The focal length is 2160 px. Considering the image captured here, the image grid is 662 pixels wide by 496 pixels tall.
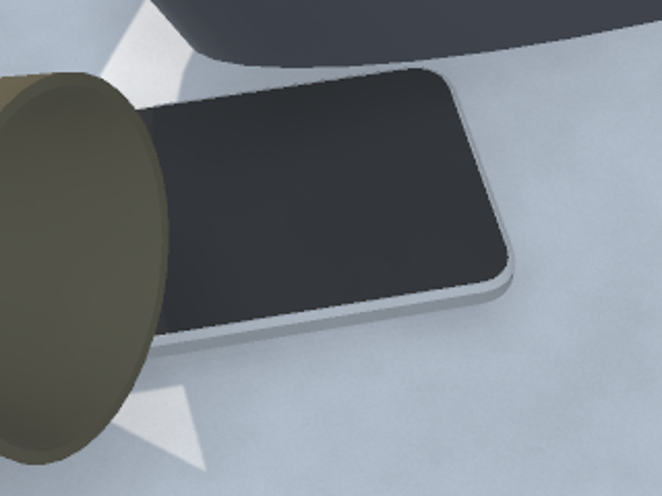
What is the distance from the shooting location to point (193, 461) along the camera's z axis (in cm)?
51.4

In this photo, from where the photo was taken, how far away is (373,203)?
552mm

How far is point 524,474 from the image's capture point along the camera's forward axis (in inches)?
20.31

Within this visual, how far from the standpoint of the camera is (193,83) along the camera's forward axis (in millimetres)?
585

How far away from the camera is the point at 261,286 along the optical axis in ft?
1.756
